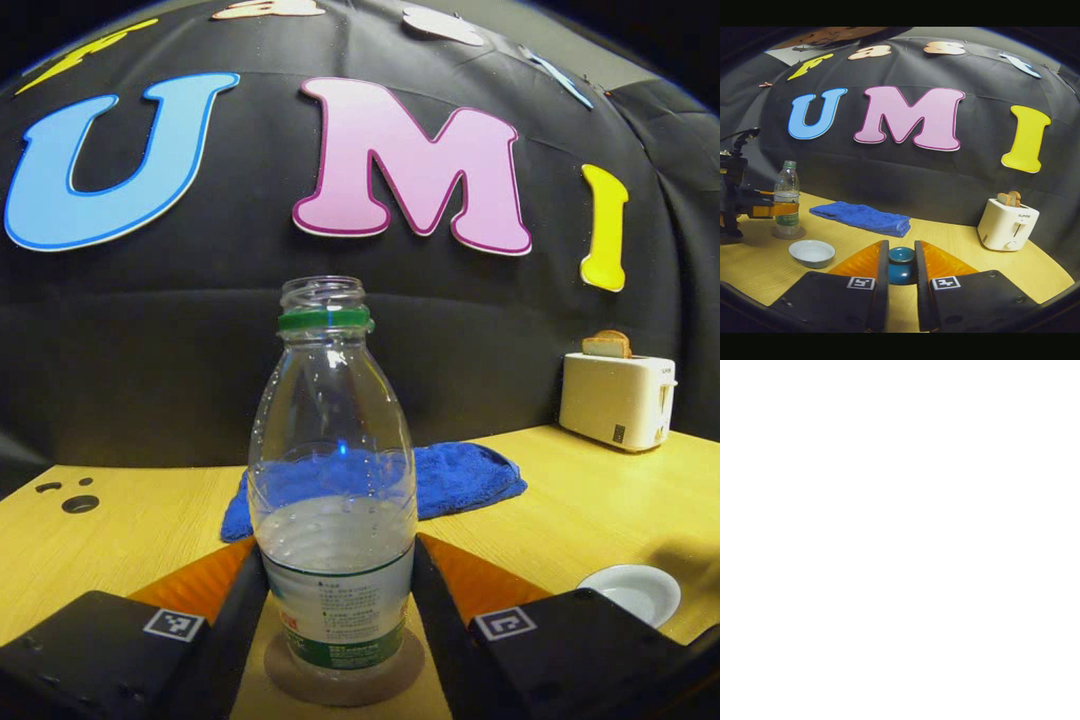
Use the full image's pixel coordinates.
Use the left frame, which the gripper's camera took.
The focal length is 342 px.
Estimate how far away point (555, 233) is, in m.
0.40
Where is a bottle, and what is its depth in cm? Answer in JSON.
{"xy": [335, 494], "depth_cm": 8.7}
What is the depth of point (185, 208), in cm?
29.4
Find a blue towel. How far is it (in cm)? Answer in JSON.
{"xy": [466, 479], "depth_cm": 34.3}
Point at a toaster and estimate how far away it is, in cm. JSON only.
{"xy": [617, 398], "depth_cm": 39.6}
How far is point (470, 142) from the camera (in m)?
0.33
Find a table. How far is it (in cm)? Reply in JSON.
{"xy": [129, 527], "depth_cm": 27.6}
